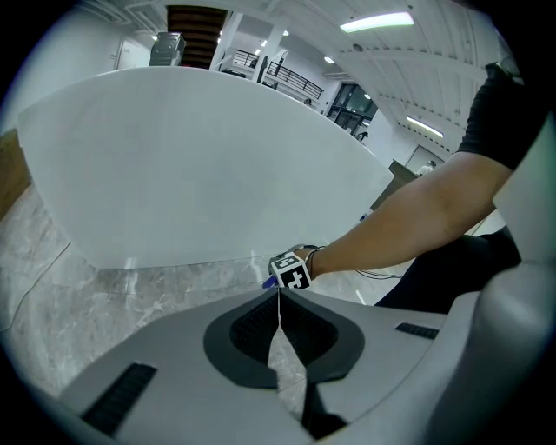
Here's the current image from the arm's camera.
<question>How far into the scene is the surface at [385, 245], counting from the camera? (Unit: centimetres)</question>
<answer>17.9 centimetres from the camera.</answer>
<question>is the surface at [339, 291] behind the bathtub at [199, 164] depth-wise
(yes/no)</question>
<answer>yes</answer>
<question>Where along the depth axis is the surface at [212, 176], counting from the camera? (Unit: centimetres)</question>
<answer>Close to 24.7 centimetres.</answer>
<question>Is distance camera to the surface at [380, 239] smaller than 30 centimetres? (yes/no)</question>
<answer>yes</answer>
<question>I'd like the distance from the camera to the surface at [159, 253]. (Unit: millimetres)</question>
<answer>About 324 millimetres.</answer>
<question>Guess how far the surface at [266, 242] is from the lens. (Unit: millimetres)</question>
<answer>About 518 millimetres from the camera.</answer>
